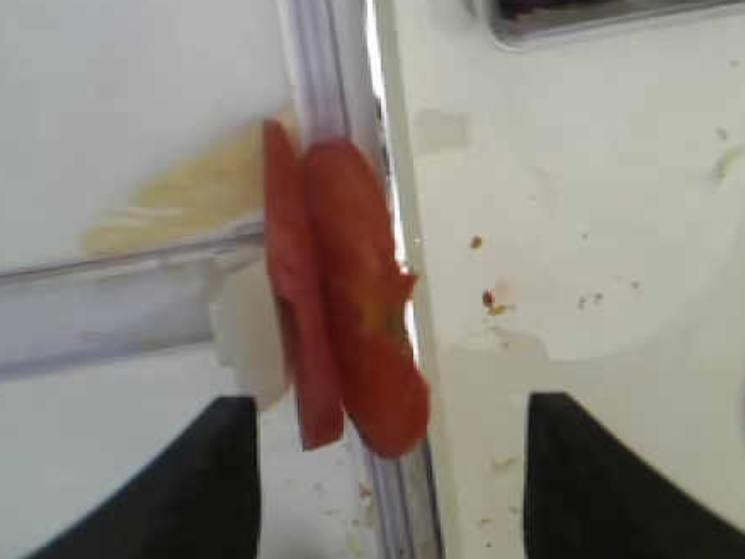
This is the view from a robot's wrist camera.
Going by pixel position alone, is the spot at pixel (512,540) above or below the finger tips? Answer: below
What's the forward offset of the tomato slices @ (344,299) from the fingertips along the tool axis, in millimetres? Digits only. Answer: 101
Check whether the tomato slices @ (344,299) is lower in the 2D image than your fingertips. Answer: no
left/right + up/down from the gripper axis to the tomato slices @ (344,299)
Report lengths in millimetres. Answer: 12 left and 20 down
